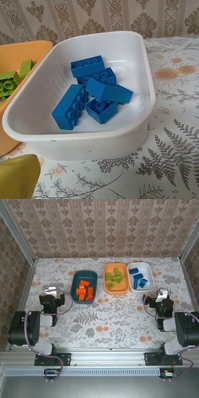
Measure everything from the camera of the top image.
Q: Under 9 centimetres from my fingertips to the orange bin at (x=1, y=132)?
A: no
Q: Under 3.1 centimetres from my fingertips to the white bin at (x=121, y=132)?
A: no
